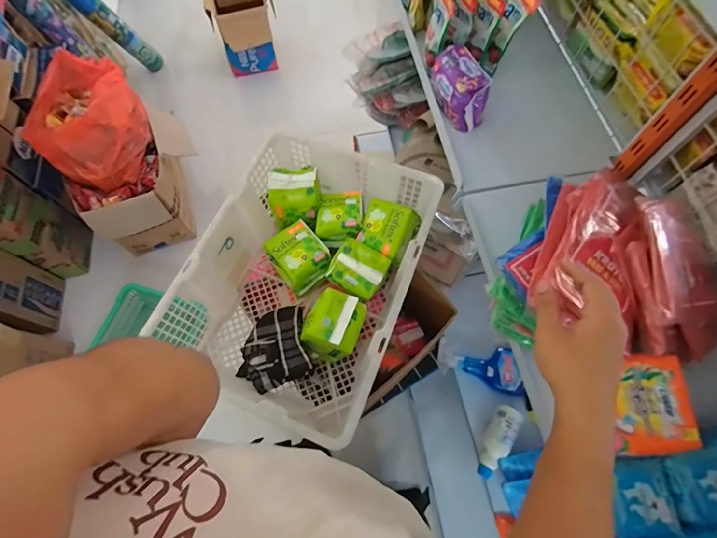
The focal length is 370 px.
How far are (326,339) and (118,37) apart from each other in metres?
2.021

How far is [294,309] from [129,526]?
1.594 ft

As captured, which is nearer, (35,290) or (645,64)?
(645,64)

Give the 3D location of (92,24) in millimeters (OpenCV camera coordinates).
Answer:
(-1205, -1109, 1691)

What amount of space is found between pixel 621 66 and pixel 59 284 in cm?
193.0

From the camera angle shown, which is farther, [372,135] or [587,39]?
[372,135]

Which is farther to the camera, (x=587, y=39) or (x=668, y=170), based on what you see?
(x=587, y=39)

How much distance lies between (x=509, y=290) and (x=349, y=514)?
12.37 inches

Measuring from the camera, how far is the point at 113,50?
1895 mm

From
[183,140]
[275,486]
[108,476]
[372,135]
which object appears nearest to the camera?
[108,476]

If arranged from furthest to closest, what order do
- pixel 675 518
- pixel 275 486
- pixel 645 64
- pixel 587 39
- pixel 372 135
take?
pixel 372 135, pixel 587 39, pixel 645 64, pixel 675 518, pixel 275 486

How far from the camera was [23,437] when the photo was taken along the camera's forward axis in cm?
15.5

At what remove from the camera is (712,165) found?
52.1 cm

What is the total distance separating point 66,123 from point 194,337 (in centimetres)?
97.7

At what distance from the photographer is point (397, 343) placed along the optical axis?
2.783 feet

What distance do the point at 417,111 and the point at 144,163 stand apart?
3.235ft

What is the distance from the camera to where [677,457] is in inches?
16.14

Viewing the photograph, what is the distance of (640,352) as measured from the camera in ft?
1.415

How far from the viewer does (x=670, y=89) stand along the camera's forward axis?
1.822 feet

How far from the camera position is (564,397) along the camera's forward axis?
0.318 m

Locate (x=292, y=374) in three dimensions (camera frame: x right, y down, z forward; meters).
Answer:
(-0.114, 0.183, 0.644)

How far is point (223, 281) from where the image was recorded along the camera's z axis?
2.288 ft

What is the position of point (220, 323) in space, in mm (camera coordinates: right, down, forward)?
(-271, 108, 733)
